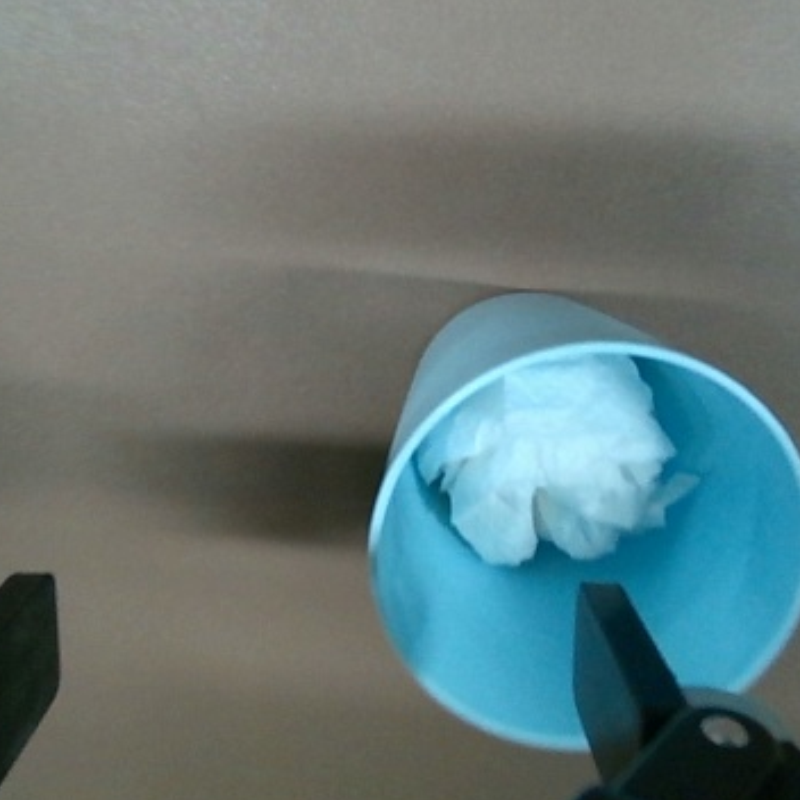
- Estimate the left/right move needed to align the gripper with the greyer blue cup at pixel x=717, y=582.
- Around 79 millimeters to the right.
